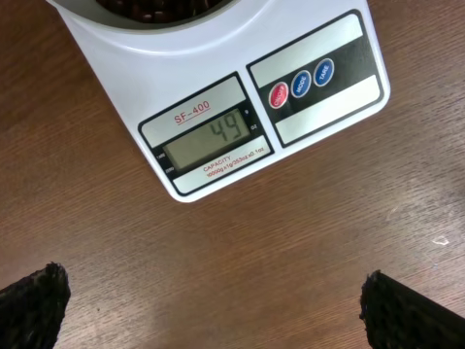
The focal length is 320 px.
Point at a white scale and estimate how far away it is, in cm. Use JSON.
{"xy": [234, 86], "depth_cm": 18.5}
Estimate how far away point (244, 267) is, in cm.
24.1
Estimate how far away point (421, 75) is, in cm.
20.1
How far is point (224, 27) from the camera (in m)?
0.162
